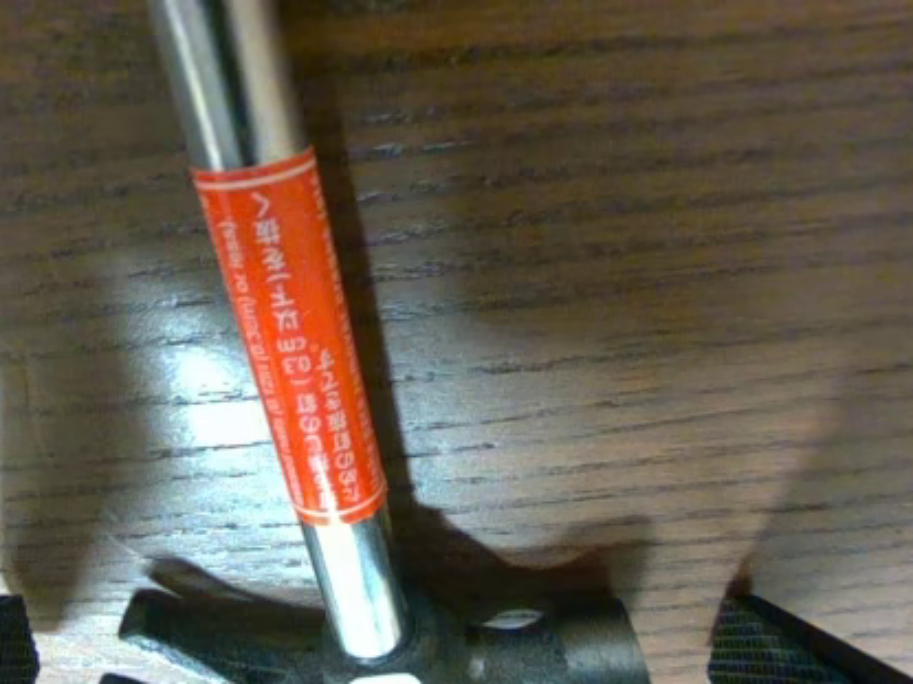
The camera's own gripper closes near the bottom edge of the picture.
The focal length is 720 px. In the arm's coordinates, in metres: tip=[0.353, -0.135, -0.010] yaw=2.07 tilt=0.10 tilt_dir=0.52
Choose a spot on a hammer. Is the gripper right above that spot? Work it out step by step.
Hammer: at (405, 678)
Where the gripper would land: (366, 654)
Offset right in the picture ≈ 0.004 m
Offset up in the picture ≈ 0.010 m (as if seen from straight overhead; perspective puts the point's pixel below the landing spot)
Picture right, in the arm's axes = (cos(yaw), sin(yaw)) = (cos(2.07), sin(2.07)) = (-0.479, 0.878)
Picture up, in the arm's axes = (-sin(yaw), cos(yaw)) = (-0.878, -0.479)
Move = offset right · picture right + offset up · picture up = 0.004 · (-0.479, 0.878) + 0.010 · (-0.878, -0.479) = (-0.011, -0.001) m
New position = tip + move = (0.353, -0.135) + (-0.011, -0.001) = (0.342, -0.136) m
Distance to move = √((-0.011)² + (-0.001)²) = 0.011 m
Lined up (within 0.02 m)? 0.011 < 0.02, so yes
